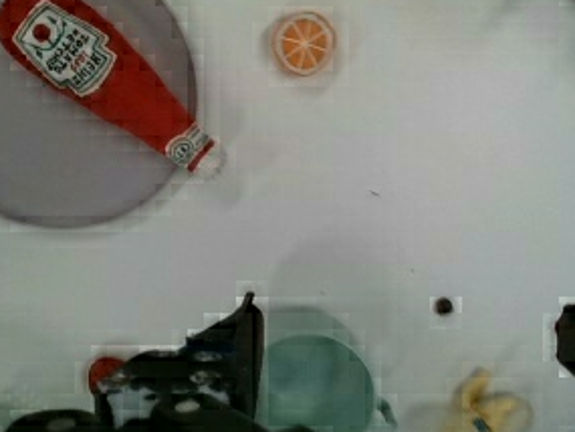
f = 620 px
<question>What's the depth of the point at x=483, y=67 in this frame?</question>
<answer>Approximately 54.1 cm.</answer>
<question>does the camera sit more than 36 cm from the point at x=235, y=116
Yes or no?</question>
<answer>Yes.</answer>
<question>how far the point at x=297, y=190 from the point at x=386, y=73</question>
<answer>Approximately 12.4 cm.</answer>
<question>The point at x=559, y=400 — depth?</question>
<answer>Approximately 53.0 cm.</answer>
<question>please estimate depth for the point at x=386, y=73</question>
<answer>Approximately 52.4 cm.</answer>
